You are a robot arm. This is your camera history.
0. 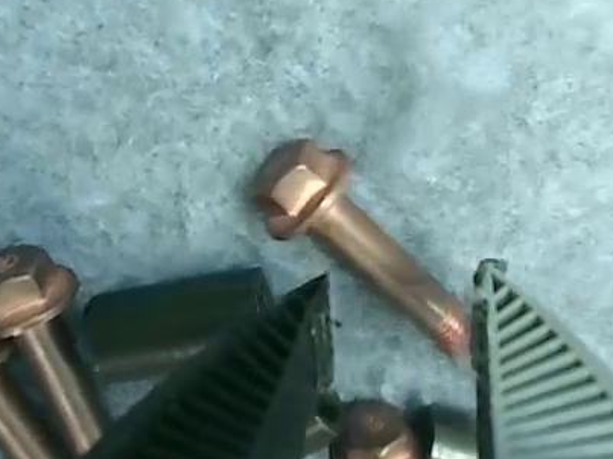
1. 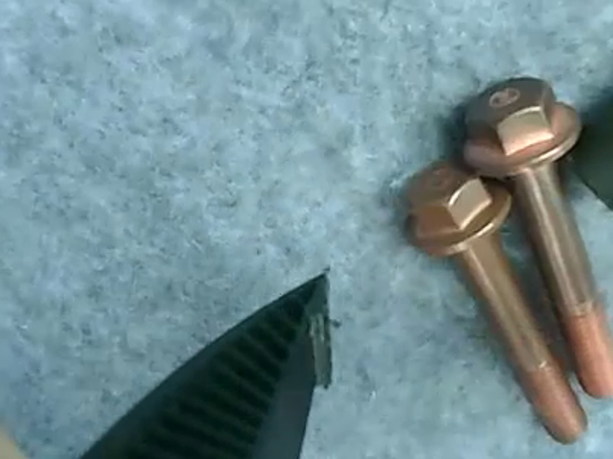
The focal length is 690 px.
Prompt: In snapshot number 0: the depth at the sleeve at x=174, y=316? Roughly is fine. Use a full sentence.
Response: Looking through the camera, the sleeve at x=174, y=316 is about 5 inches away.

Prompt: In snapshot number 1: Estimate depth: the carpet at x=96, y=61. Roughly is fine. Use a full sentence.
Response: The carpet at x=96, y=61 is at a depth of 5 inches.

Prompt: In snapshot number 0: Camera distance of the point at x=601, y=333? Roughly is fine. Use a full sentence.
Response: The camera is separated from the point at x=601, y=333 by 6 inches.

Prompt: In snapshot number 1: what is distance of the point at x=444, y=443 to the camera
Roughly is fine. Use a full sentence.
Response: The distance between the camera and the point at x=444, y=443 comes out to 6 inches.

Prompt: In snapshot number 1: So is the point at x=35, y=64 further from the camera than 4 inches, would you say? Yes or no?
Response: yes

